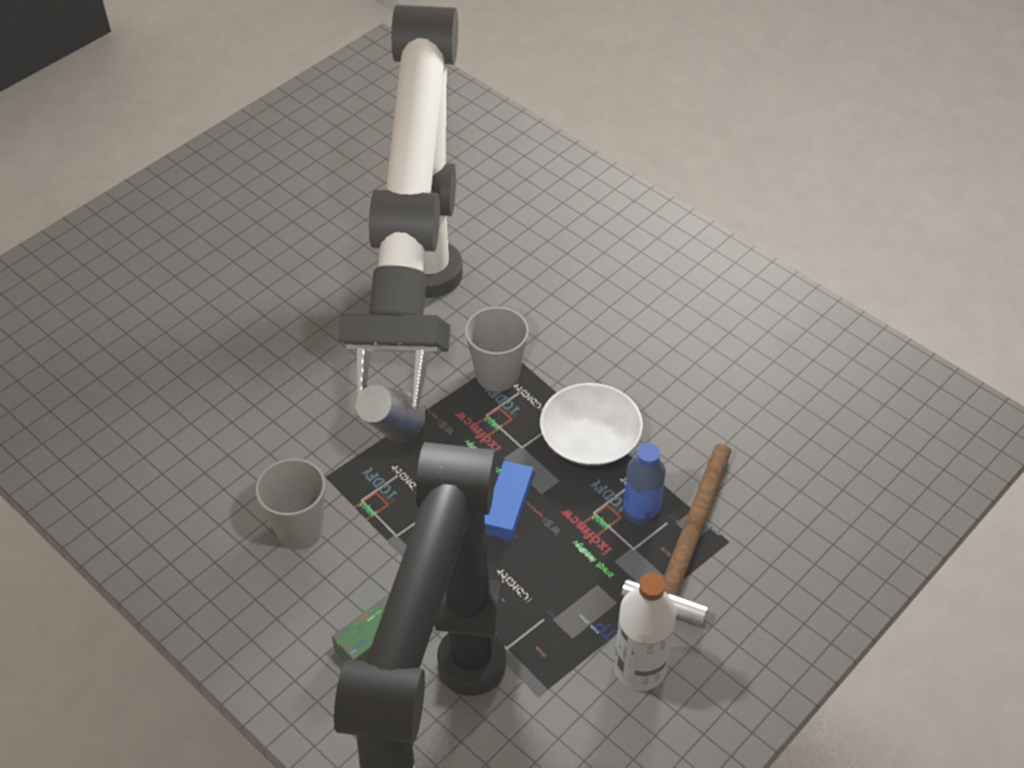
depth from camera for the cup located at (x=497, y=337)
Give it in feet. about 6.7 ft
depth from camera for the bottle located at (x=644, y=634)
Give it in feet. about 5.3 ft
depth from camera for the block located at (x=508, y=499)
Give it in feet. about 6.1 ft
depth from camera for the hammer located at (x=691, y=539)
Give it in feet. about 6.0 ft
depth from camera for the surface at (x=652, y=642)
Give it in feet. about 5.3 ft
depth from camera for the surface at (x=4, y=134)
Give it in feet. about 11.6 ft
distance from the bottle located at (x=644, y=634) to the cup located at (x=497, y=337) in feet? about 1.9 ft
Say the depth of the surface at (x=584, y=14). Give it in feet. about 12.7 ft
